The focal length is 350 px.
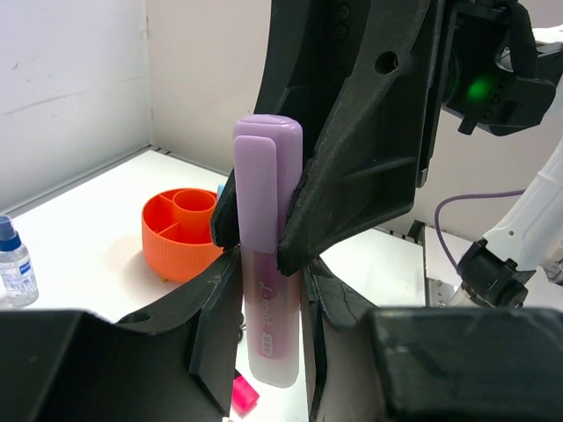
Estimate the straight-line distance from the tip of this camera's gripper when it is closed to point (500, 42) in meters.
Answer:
0.14

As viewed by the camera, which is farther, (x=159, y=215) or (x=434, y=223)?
(x=434, y=223)

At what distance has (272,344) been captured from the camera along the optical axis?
0.454 ft

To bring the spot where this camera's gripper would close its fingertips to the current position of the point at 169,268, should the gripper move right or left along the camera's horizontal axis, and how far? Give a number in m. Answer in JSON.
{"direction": "left", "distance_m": 0.152}

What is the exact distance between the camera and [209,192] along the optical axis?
560mm

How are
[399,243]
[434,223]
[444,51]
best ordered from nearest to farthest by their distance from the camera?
[444,51]
[399,243]
[434,223]

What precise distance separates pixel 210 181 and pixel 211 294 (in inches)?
28.54

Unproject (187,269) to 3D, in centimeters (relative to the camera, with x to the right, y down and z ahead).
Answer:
(-13.3, 7.5, 47.5)

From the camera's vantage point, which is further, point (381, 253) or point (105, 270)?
point (381, 253)

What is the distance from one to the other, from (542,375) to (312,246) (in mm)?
86

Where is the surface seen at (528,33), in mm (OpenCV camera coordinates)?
(108, -80, 150)

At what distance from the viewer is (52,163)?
67.4cm

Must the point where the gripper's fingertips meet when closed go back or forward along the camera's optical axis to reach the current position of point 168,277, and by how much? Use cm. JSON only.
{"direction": "forward", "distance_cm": 33.6}

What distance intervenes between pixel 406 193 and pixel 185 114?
836 mm

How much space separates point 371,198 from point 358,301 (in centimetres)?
7.1

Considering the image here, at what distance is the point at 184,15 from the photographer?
763mm

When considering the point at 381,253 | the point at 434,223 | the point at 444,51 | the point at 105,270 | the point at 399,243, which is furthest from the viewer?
the point at 434,223

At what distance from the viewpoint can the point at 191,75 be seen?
2.714ft

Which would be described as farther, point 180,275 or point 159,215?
point 159,215

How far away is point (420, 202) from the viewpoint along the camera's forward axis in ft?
2.66

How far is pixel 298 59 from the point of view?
0.14 meters

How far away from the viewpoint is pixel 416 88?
5.01 inches

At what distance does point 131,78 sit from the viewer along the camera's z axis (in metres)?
0.80

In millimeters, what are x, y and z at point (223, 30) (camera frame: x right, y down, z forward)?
(-135, -410, 755)

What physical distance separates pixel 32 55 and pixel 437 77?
0.69m

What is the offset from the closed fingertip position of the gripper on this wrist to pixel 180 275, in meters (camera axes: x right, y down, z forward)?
(-0.139, 0.068, 0.331)

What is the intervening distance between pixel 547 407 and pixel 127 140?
95.0 centimetres
